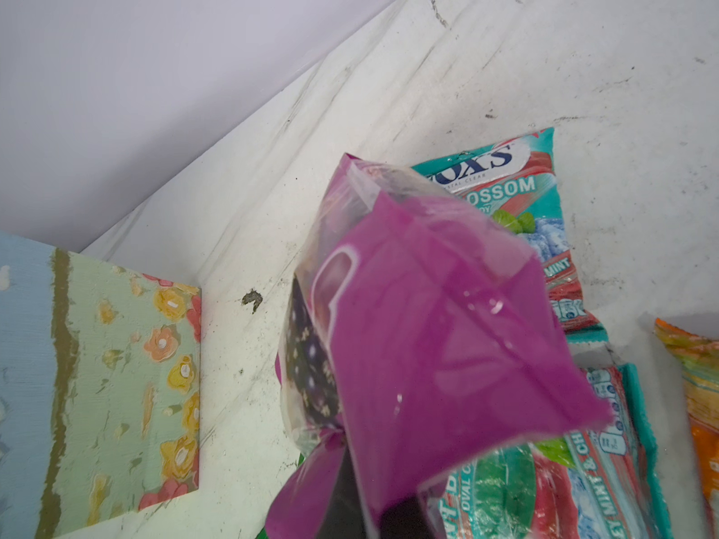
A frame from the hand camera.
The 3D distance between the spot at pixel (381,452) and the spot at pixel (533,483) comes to 15 cm.
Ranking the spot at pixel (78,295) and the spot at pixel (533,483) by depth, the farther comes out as the spot at pixel (78,295).
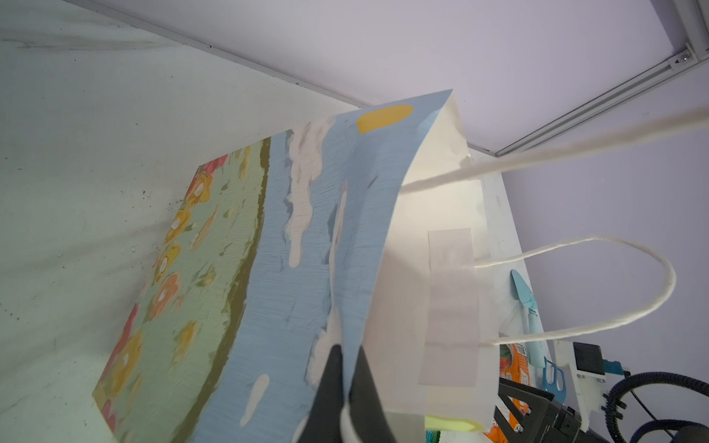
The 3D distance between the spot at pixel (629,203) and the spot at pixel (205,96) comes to 87 cm.
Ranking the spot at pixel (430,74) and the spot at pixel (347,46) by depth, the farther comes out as the spot at pixel (430,74).
